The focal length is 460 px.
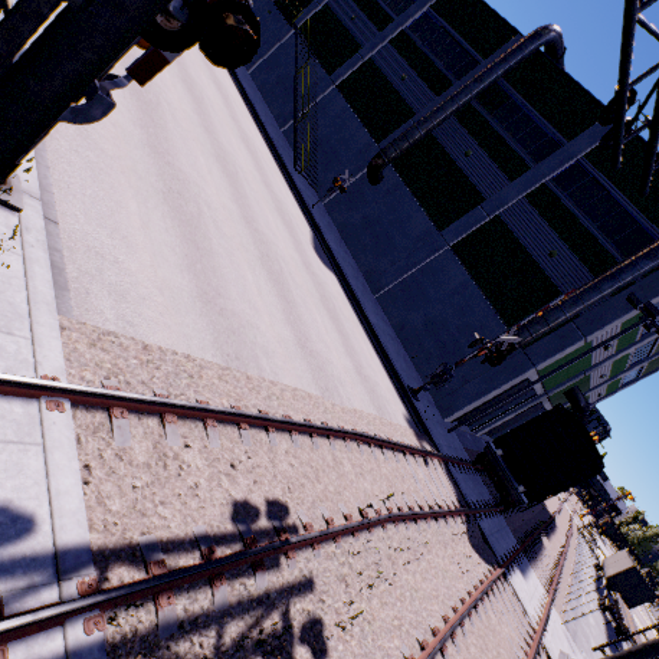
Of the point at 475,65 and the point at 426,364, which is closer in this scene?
the point at 426,364

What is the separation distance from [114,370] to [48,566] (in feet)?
8.26

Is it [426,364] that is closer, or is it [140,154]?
[140,154]

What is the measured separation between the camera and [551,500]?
161 ft

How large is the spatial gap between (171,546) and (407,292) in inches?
858

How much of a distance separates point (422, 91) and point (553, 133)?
29.4 feet

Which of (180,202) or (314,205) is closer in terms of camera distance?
(180,202)

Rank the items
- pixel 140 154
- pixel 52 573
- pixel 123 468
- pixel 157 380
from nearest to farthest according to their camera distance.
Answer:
pixel 52 573 → pixel 123 468 → pixel 157 380 → pixel 140 154

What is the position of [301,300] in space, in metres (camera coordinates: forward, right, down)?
(15.09, -0.89, -0.96)

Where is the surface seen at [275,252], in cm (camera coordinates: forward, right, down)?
(1574, -180, -261)

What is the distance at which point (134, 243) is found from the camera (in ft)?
27.8

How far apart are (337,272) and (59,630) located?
19.6 meters

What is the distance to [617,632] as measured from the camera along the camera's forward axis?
3307 centimetres

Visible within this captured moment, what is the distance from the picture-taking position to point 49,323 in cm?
536

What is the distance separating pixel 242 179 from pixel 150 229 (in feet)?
30.2

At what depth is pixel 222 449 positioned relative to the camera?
22.4 ft

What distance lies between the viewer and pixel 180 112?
15828mm

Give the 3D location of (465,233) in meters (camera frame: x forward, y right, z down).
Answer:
(24.68, 7.36, -5.14)

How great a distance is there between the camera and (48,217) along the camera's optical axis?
678cm

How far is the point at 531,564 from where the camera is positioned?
20.4 meters

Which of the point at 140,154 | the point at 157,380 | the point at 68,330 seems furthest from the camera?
the point at 140,154

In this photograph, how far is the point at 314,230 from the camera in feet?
77.5

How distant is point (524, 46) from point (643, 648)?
27318 millimetres
